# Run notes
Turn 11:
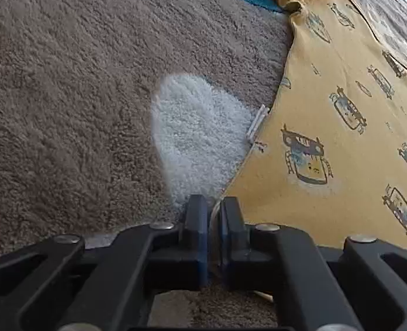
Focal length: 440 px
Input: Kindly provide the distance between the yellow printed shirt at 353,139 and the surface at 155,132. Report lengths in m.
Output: Approximately 0.137m.
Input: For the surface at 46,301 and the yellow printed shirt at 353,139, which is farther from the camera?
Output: The yellow printed shirt at 353,139.
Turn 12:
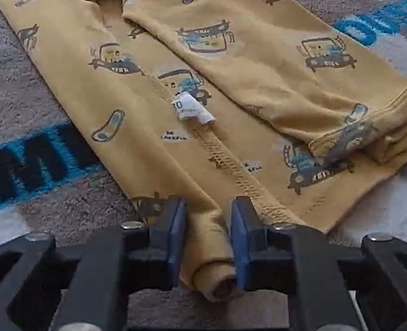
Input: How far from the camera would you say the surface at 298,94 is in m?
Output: Approximately 0.206m.
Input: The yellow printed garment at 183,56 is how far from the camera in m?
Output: Approximately 0.224m.
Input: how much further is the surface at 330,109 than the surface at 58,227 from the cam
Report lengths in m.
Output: Approximately 0.043m.
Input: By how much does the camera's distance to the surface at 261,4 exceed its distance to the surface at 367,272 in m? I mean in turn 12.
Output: Approximately 0.177m.
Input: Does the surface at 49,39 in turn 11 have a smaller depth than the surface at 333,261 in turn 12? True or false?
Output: False.
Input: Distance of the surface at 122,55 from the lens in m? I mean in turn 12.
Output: Approximately 0.218m.
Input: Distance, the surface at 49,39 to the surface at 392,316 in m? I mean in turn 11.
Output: Approximately 0.138m.
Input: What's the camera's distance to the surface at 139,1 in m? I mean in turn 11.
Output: Approximately 0.190m.
